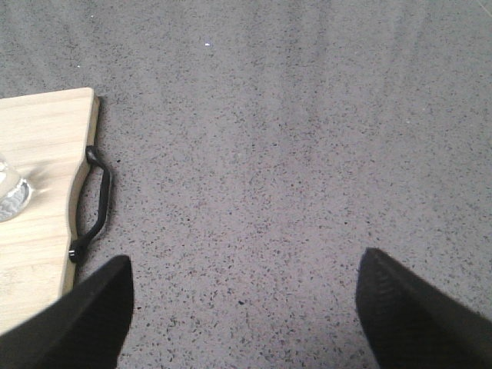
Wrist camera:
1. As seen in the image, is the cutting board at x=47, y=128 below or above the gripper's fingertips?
above
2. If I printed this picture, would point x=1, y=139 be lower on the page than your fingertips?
no
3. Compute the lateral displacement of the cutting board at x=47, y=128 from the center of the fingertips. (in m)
left by 0.189 m
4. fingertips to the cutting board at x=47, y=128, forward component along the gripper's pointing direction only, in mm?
258 mm
